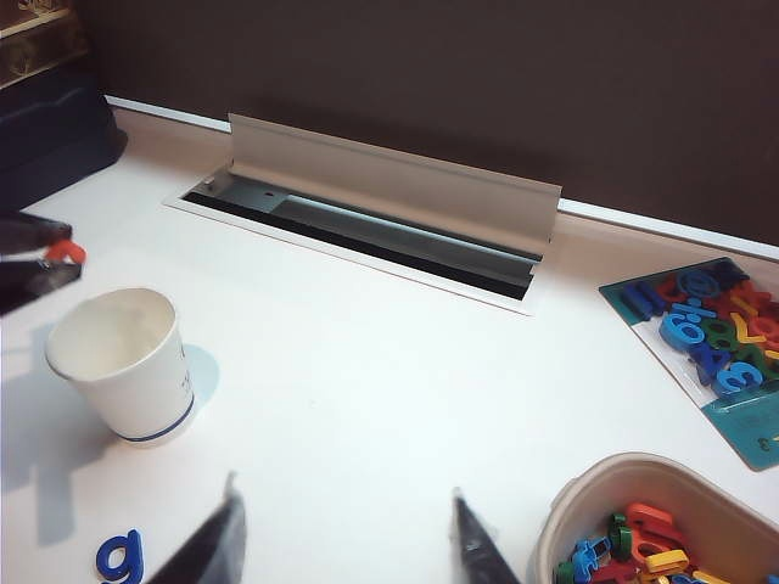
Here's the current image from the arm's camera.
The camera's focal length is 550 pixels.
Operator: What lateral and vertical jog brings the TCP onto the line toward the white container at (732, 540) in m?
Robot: 0.177 meters right, 0.173 meters down.
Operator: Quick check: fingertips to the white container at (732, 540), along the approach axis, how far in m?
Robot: 0.114 meters.
